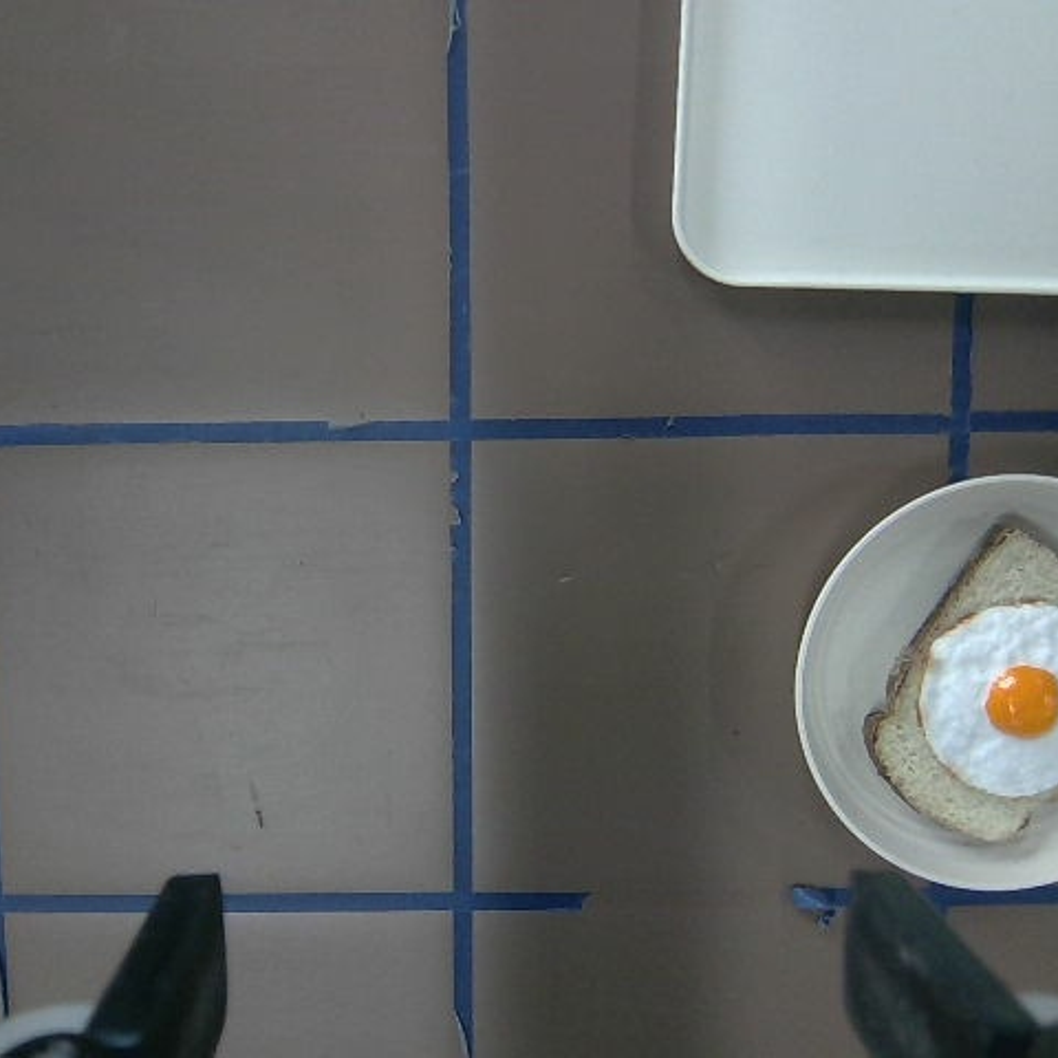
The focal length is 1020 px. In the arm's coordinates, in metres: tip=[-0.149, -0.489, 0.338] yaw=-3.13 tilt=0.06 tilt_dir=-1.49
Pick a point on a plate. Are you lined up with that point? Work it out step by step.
Plate: pixel (898, 571)
Going straight down, the gripper lands at: (480, 609)
Offset right in the image ≈ 0.200 m
Offset up in the image ≈ 0.016 m
Image right, in the arm's axes = (cos(yaw), sin(yaw)) = (cos(-3.13), sin(-3.13)) = (-1.000, -0.012)
Image up, in the arm's axes = (-sin(yaw), cos(yaw)) = (0.012, -1.000)
Move = offset right × image right + offset up × image up = 0.200 × (-1.000, -0.012) + 0.016 × (0.012, -1.000) = (-0.200, -0.018) m
Target = tip + move = (-0.149, -0.489) + (-0.200, -0.018) = (-0.349, -0.507) m
Length of the move = √((-0.200)² + (-0.018)²) = 0.201 m
Lined up (within 0.02 m)? 0.201 ≥ 0.02, so no
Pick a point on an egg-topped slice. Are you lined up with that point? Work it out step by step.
Egg-topped slice: pixel (1017, 688)
Going straight down, the gripper lands at: (480, 609)
Offset right in the image ≈ 0.246 m
Offset up in the image ≈ -0.037 m
Image right, in the arm's axes = (cos(yaw), sin(yaw)) = (cos(-3.13), sin(-3.13)) = (-1.000, -0.012)
Image up, in the arm's axes = (-sin(yaw), cos(yaw)) = (0.012, -1.000)
Move = offset right × image right + offset up × image up = 0.246 × (-1.000, -0.012) + (-0.037) × (0.012, -1.000) = (-0.246, 0.034) m
Target = tip + move = (-0.149, -0.489) + (-0.246, 0.034) = (-0.395, -0.455) m
Length of the move = √((-0.246)² + 0.034²) = 0.248 m
Lined up (within 0.02 m)? 0.248 ≥ 0.02, so no
